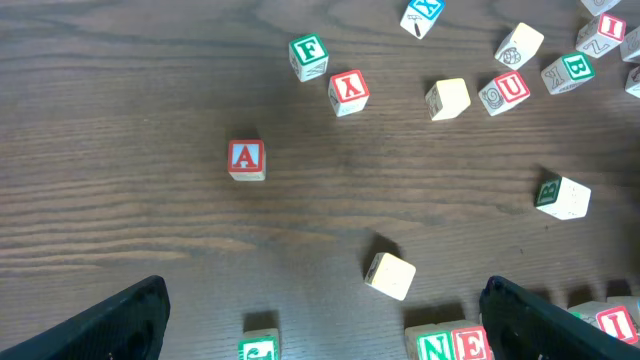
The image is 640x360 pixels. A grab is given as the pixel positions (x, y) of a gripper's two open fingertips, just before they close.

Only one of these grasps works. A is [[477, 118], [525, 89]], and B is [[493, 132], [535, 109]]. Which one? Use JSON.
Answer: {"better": "A", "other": "slips"}

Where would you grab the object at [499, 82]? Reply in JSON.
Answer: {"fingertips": [[484, 79], [513, 117]]}

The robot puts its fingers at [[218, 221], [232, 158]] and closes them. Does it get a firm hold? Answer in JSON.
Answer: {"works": false, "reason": "finger_hits_object"}

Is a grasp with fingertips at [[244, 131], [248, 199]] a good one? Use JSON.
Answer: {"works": true}

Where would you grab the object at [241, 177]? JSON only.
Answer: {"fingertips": [[221, 164], [277, 164]]}

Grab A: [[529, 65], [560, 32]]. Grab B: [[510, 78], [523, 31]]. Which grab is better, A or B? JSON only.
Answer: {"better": "B", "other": "finger_hits_object"}

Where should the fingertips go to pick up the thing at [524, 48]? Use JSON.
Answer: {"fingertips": [[491, 38], [532, 65]]}

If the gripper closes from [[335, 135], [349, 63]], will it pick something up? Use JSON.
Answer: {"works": true}

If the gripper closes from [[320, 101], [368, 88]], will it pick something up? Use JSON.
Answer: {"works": true}

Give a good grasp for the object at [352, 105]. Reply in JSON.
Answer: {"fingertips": [[307, 93], [384, 103]]}

